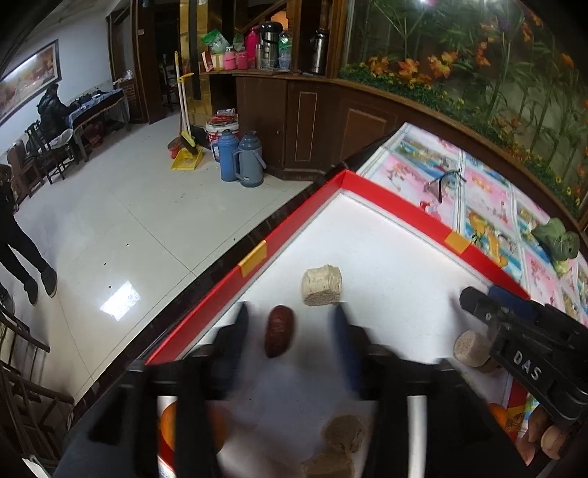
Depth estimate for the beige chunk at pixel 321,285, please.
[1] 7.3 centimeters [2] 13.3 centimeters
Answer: [2]
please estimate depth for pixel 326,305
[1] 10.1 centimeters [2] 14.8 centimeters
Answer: [2]
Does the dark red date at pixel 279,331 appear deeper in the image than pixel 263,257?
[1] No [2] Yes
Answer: [1]
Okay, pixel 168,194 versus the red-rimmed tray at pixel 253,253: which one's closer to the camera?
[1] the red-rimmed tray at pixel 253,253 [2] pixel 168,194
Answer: [1]
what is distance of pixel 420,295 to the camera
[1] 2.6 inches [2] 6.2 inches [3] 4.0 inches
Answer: [2]
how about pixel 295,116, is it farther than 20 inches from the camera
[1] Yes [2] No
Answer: [1]
